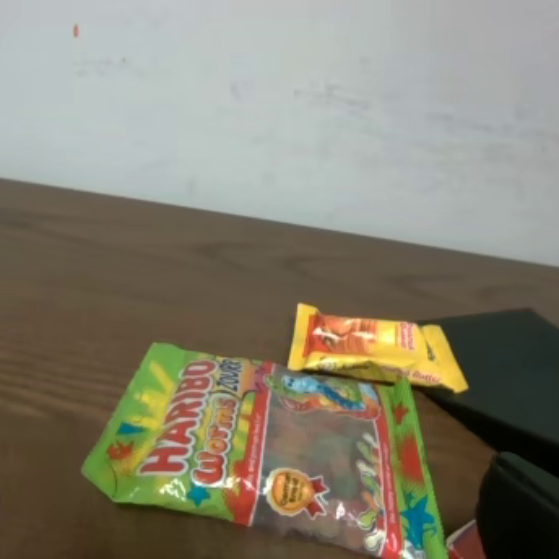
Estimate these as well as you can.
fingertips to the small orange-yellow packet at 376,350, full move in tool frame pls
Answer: 102 millimetres to the right, 130 millimetres down, 250 millimetres forward
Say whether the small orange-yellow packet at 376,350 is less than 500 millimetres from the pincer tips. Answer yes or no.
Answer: yes
